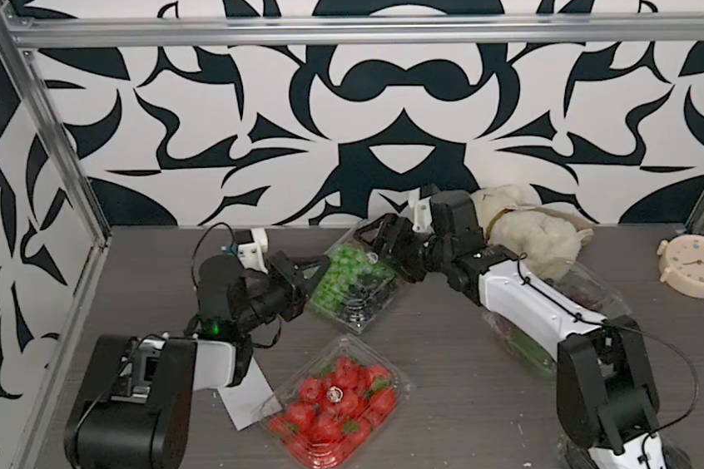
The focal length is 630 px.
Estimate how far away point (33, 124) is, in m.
1.047
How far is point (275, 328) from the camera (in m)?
0.895
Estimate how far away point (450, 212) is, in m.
0.859
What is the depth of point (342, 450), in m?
0.872
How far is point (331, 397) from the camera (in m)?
0.899
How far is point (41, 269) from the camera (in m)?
1.078
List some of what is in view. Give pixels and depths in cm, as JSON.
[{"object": "strawberry clamshell box", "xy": [350, 397], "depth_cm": 91.4}]
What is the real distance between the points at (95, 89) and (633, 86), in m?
0.886
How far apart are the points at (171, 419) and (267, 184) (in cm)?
71.2
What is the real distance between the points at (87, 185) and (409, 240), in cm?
64.2
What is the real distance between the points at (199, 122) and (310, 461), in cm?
61.4
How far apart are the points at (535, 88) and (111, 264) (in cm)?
82.3
